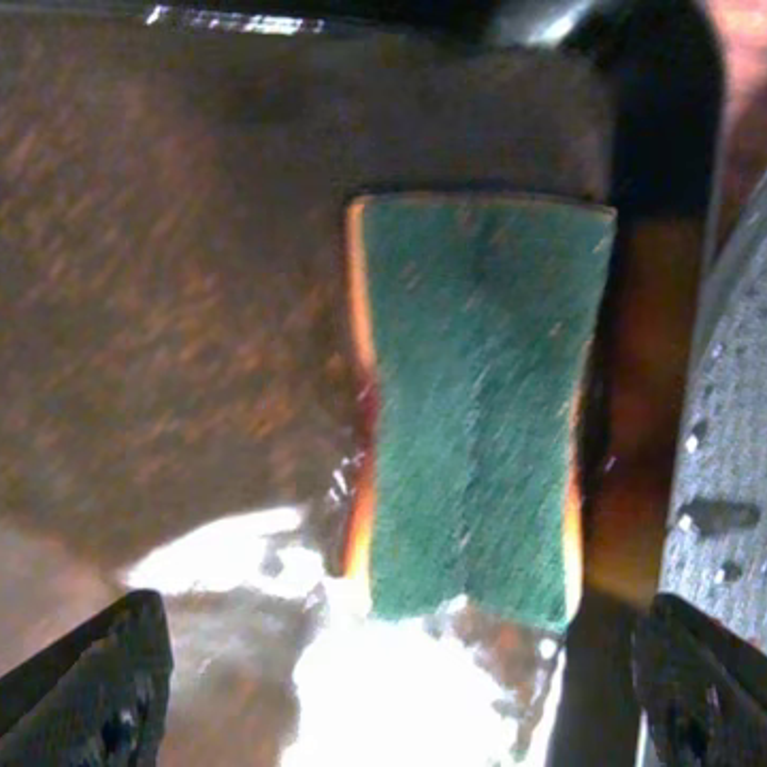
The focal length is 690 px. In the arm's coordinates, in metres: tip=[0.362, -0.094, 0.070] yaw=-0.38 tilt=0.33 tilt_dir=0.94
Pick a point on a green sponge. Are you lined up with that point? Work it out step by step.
Green sponge: at (476, 265)
Spot straight below the gripper: (380, 515)
Offset right in the picture ≈ 0.017 m
Offset up in the picture ≈ 0.051 m
Picture right, in the arm's axes = (cos(yaw), sin(yaw)) = (cos(-0.38), sin(-0.38)) = (0.929, -0.371)
Picture up, in the arm's axes = (-sin(yaw), cos(yaw)) = (0.371, 0.929)
Move = offset right × picture right + offset up × picture up = 0.017 × (0.929, -0.371) + 0.051 × (0.371, 0.929) = (0.035, 0.041) m
New position = tip + move = (0.362, -0.094) + (0.035, 0.041) = (0.397, -0.053) m
Distance to move = √(0.035² + 0.041²) = 0.054 m
Lined up (within 0.02 m)? 0.054 ≥ 0.02, so no
